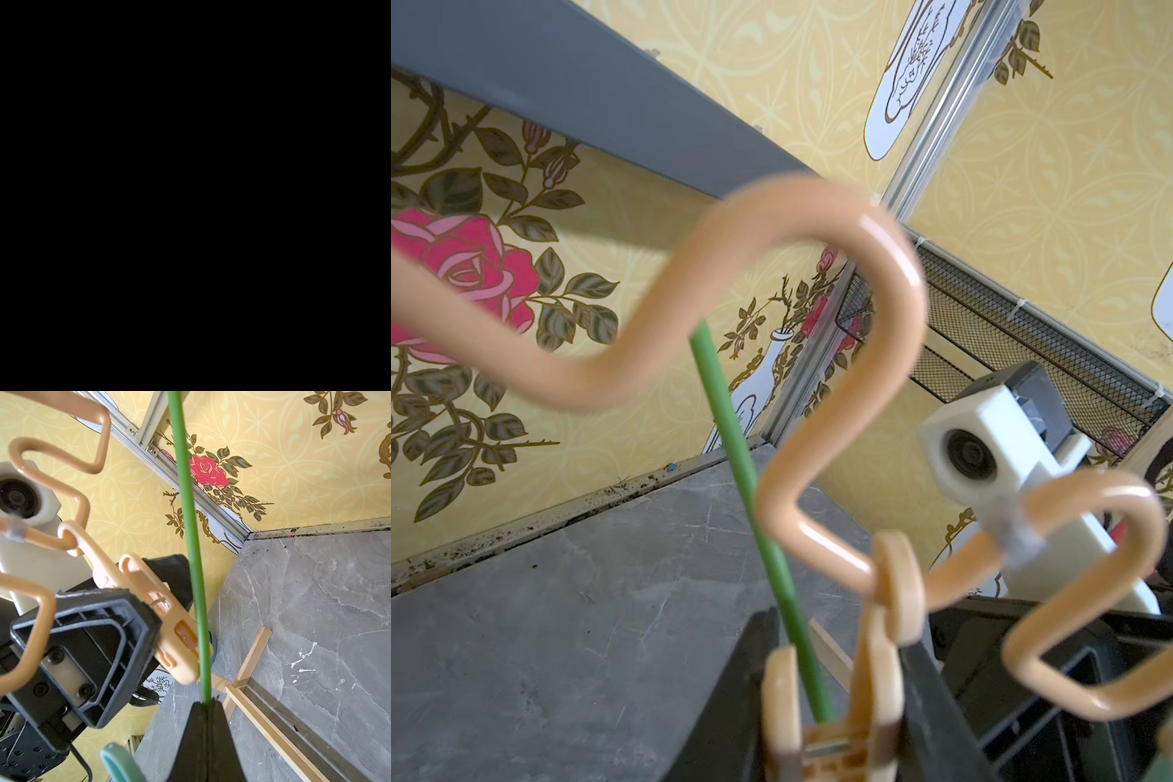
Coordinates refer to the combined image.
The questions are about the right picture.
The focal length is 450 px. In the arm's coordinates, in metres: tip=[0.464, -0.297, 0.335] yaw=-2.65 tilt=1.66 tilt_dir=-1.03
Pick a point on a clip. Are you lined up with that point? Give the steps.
Clip: at (886, 662)
Spot straight below the gripper: (822, 637)
Gap right in the image ~ 0.002 m
Gap up in the image ~ -0.018 m
Image right, in the arm's axes = (cos(yaw), sin(yaw)) = (cos(-2.65), sin(-2.65)) = (-0.882, -0.472)
Image up, in the arm's axes = (-sin(yaw), cos(yaw)) = (0.472, -0.882)
Move = gap right * image right + gap up * image up = 0.002 * (-0.882, -0.472) + (-0.018) * (0.472, -0.882) = (-0.010, 0.015) m
New position = tip + move = (0.464, -0.297) + (-0.010, 0.015) = (0.454, -0.282) m
Length of the move = sqrt((-0.010)**2 + 0.015**2) = 0.018 m
Lined up (within 0.02 m)? 0.018 < 0.02, so yes
